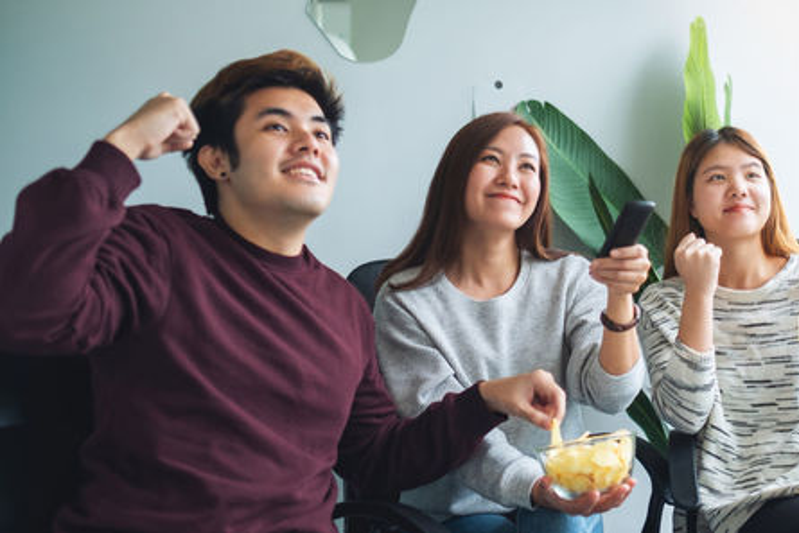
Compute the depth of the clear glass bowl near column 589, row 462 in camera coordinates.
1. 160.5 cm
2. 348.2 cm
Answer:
1
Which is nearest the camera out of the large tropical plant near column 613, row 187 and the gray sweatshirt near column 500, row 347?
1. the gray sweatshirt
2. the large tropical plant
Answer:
1
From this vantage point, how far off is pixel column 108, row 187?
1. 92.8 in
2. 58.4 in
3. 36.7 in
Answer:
2
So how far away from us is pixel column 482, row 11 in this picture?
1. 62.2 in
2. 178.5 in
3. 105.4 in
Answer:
3
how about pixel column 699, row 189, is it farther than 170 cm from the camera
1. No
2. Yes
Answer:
2
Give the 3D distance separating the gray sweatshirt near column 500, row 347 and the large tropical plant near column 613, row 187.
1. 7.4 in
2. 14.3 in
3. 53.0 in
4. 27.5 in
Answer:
4
